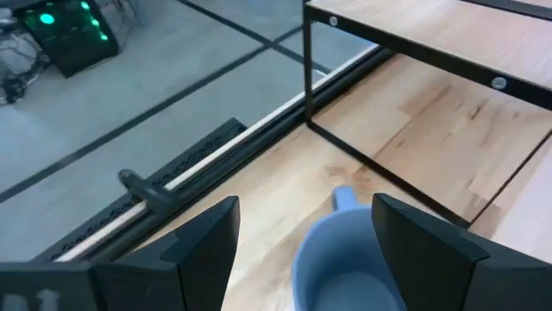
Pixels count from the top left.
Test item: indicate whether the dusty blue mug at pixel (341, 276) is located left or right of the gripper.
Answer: right
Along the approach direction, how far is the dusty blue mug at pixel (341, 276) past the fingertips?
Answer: 0.086 metres
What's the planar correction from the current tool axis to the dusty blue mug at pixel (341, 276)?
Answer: right 0.041 metres / down 0.114 metres
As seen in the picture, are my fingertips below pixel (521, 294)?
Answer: no
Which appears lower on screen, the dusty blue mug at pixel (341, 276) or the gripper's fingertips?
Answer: the dusty blue mug at pixel (341, 276)
